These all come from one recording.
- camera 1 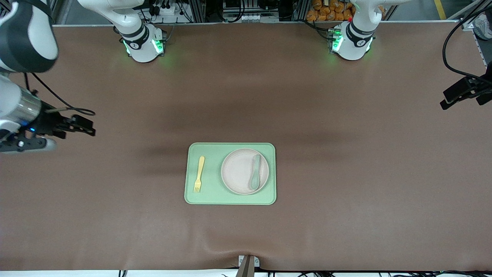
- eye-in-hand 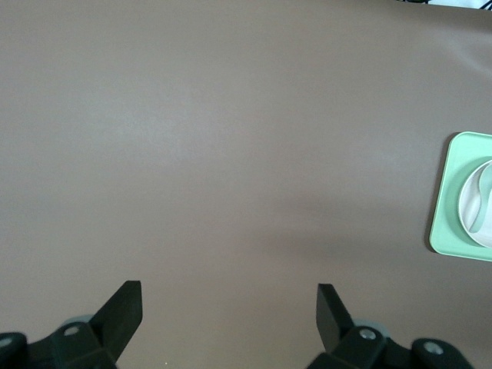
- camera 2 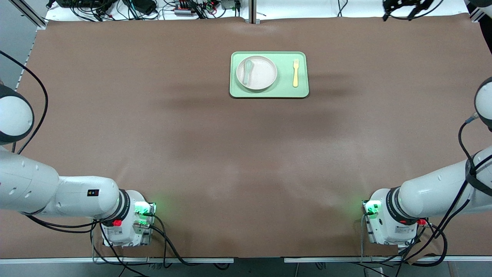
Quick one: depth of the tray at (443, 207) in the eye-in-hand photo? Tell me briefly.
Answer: Approximately 63.3 cm.
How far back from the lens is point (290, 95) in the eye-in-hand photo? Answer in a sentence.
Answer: Point (290, 95) in the eye-in-hand photo sits about 61.9 cm away.
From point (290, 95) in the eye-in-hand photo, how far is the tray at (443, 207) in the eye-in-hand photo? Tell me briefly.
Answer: Close to 40.4 cm.
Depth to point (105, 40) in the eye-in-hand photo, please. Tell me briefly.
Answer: About 60.8 cm.
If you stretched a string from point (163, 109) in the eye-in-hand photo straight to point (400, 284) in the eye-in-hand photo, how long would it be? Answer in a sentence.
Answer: My estimate is 63.5 cm.
